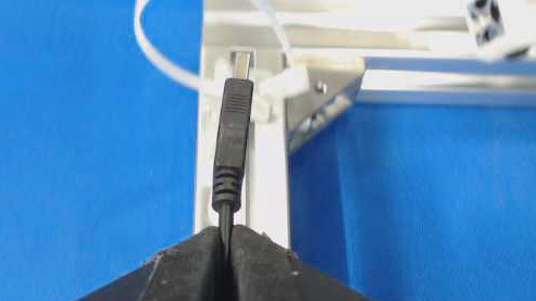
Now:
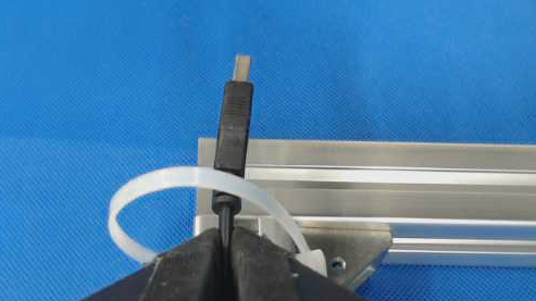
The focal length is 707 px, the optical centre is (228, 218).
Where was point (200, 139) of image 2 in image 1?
out of view
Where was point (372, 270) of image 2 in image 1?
[348, 103]
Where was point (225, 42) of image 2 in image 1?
out of view
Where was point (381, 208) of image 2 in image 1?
[356, 44]
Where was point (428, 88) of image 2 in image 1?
out of view
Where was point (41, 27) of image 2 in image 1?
out of view
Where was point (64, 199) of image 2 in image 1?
[90, 50]
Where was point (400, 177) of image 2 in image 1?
[373, 22]
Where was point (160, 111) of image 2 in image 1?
out of view
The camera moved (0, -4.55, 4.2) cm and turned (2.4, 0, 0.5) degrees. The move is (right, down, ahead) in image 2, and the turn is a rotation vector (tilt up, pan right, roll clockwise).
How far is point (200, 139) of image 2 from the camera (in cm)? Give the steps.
Match in image 1: out of view, so can't triangulate
Depth ≈ 20.7 cm
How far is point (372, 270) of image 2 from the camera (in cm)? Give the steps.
Match in image 1: (348, 103)
Lens distortion: small
Corrected for the turn = (348, 103) rotated by (-2.4, 0, -0.5) degrees = (346, 132)
Disparity in y = 132 - 270 = -138 px
Pixels from centre = 132 - 218 = -86 px
Depth = (focal length × move down - pixels from centre × move ahead) / disparity = (707 × (-4.55) - (-86) × 4.2) / (-138) = (-3216.85 - (-361.2)) / (-138) = -2855.65 / (-138) = 20.7 cm
